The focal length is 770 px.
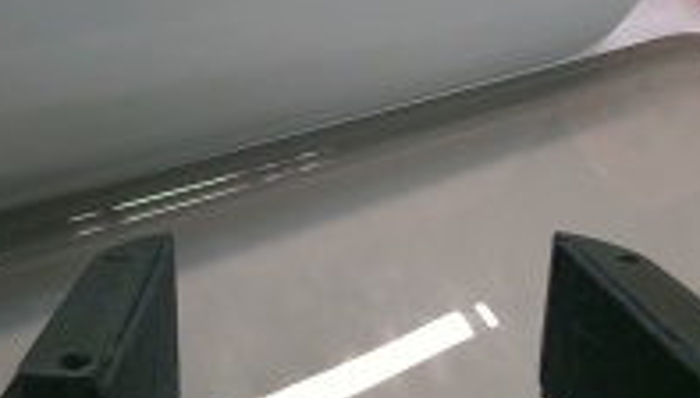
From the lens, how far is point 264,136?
0.568 feet

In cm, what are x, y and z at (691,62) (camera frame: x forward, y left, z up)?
(25.7, -10.7, 4.3)

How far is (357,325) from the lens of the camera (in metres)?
0.157

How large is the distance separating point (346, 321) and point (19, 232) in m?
0.066

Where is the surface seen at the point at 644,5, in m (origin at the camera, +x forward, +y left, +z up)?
(0.278, -0.100, 0.066)

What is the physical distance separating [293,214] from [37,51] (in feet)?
0.229

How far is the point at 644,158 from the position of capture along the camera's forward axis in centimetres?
22.1

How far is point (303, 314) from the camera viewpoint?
15.4cm

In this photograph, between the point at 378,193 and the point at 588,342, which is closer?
the point at 588,342

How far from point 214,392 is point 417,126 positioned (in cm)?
9.1

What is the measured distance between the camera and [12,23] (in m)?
0.107

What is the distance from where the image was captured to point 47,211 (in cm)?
14.6

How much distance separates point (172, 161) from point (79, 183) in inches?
0.80

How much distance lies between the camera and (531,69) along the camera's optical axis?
226 mm

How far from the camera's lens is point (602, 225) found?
198 mm

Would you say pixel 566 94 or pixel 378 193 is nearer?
pixel 378 193

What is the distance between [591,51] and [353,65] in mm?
108

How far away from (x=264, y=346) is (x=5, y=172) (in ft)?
0.188

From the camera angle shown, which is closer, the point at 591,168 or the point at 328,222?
the point at 328,222

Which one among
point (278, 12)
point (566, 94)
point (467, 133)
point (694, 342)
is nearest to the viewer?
point (694, 342)

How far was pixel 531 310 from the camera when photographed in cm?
17.3

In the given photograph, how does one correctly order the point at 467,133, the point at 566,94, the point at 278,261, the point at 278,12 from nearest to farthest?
the point at 278,12 < the point at 278,261 < the point at 467,133 < the point at 566,94

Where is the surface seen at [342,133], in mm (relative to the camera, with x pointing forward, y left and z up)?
(186, 2, 15)
